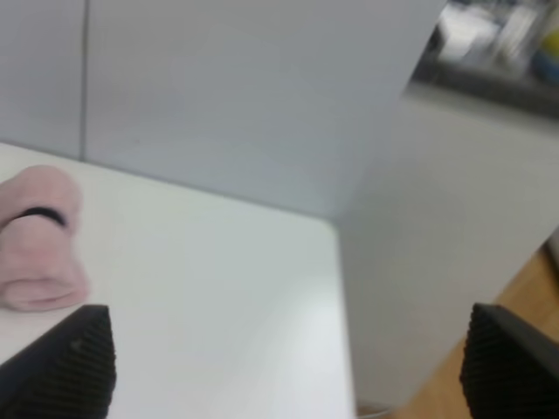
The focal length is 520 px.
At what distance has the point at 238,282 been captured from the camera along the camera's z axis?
2.173ft

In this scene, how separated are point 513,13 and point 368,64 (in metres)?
0.308

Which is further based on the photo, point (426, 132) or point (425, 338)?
point (425, 338)

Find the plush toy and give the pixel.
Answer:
(35, 240)

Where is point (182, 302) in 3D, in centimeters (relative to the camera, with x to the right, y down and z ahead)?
(-11.1, 10.4, 61.2)

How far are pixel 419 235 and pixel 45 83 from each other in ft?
1.985

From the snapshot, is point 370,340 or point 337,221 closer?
point 337,221

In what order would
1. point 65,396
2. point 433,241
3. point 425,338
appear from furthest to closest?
1. point 425,338
2. point 433,241
3. point 65,396

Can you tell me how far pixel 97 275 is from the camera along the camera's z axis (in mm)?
607

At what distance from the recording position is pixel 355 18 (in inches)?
22.90

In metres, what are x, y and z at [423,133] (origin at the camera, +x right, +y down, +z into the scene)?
(0.206, -0.112, 0.745)

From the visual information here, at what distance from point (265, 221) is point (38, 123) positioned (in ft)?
1.091

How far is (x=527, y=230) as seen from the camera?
34.29 inches

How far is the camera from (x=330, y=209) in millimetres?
783

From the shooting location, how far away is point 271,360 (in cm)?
58.6

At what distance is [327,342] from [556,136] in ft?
1.443

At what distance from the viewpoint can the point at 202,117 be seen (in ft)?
2.225

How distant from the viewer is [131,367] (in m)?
0.531
